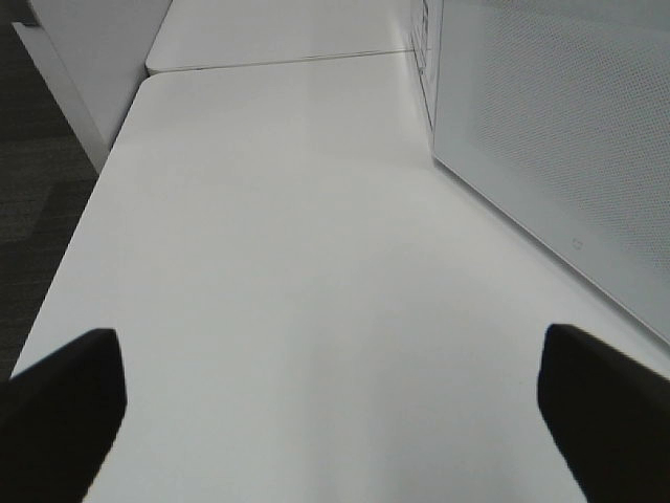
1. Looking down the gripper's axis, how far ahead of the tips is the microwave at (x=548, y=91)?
About 10.6 in
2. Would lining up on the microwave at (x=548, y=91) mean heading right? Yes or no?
Yes
